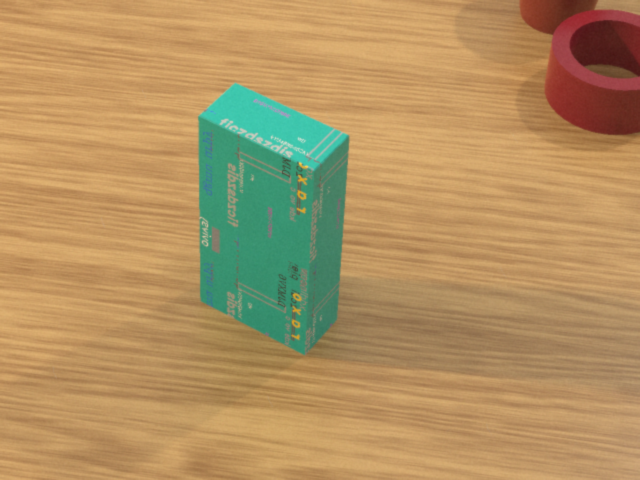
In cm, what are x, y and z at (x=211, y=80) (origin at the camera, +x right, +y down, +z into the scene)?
(-9.1, -13.3, 149.4)

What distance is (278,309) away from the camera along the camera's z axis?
1266mm

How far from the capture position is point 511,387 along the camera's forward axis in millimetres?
1269

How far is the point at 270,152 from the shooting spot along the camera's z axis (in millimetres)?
1168

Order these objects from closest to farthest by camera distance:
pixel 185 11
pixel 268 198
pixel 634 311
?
pixel 268 198 → pixel 634 311 → pixel 185 11

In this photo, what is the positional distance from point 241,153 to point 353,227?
0.696ft

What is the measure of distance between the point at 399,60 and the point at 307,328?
1.133 ft

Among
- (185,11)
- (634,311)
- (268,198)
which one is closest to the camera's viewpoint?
(268,198)

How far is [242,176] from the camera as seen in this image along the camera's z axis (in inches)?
47.23

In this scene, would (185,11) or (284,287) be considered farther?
(185,11)

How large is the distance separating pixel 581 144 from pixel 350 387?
32.6 cm

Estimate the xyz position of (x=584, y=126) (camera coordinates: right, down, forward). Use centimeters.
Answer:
(21.7, -9.3, 146.6)

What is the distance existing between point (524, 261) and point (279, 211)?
244 mm

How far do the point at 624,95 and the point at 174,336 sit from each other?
0.421 metres

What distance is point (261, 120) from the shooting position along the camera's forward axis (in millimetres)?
1186

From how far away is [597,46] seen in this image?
151.4cm

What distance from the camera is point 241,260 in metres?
1.257

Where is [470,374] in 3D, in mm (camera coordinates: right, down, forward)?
(107, 96, 1276)

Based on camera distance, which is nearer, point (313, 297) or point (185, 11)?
point (313, 297)

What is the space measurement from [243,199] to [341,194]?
0.218 ft

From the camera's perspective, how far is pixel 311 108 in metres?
1.474

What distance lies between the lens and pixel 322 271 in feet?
4.073
